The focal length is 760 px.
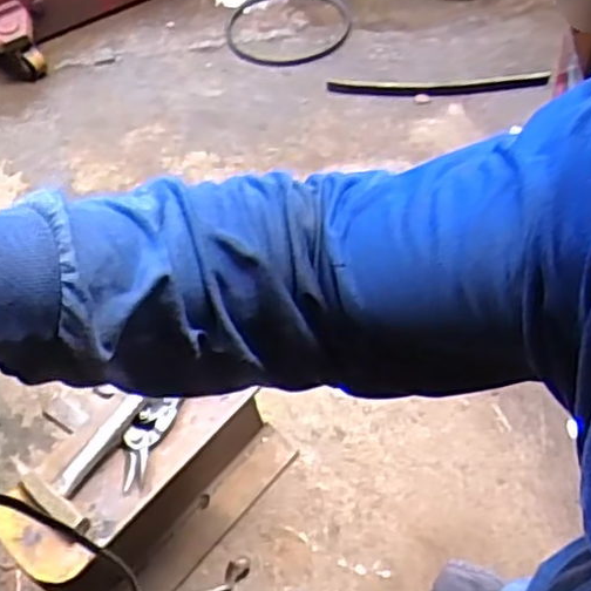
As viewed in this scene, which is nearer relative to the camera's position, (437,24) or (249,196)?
(249,196)

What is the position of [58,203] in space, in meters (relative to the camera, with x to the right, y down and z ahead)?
(-0.104, -0.040, 0.332)

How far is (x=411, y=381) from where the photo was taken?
0.43 meters

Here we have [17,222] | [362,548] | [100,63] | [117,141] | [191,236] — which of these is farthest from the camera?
[100,63]

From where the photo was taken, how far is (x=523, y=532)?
1.02 metres

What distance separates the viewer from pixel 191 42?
1814mm

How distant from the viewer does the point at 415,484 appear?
1.07 metres

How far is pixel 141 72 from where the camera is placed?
174.2 centimetres

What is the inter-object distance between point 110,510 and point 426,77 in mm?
1198

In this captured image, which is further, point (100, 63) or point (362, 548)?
point (100, 63)

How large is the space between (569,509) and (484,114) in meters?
0.85

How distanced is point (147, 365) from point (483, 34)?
159.7 cm

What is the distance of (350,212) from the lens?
0.40 metres

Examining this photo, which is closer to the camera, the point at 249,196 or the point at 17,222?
the point at 17,222

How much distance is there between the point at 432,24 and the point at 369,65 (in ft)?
0.69

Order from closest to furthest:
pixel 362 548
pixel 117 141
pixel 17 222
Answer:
pixel 17 222 < pixel 362 548 < pixel 117 141

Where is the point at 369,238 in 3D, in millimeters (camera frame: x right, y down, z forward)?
(37, -28, 379)

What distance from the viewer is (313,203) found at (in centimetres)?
41.3

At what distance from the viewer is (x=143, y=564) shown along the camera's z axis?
1.01m

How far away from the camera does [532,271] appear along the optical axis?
319 mm

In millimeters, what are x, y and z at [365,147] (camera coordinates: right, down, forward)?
(140, -298, 1536)

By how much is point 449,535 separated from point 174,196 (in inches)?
30.54

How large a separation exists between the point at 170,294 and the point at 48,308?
0.06 meters
